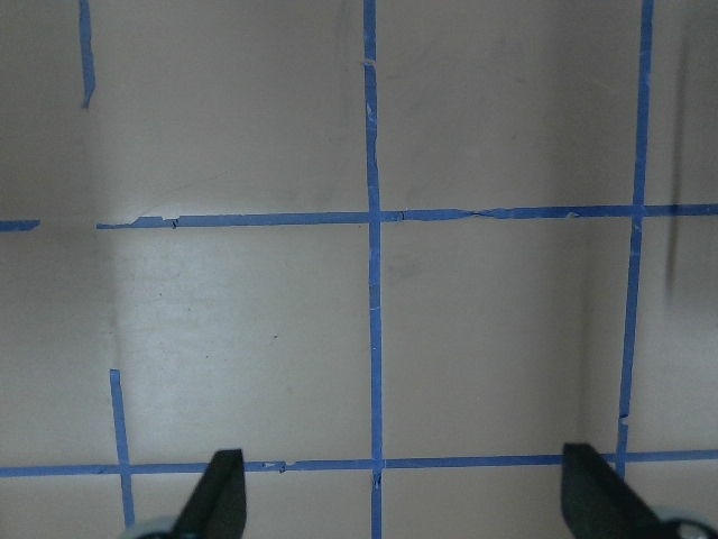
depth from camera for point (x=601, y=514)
12.1 centimetres
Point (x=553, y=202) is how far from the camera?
47.2 centimetres
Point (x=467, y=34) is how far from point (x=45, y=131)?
37.9 centimetres
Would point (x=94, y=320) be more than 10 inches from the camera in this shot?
yep
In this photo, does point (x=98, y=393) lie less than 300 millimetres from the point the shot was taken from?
nope
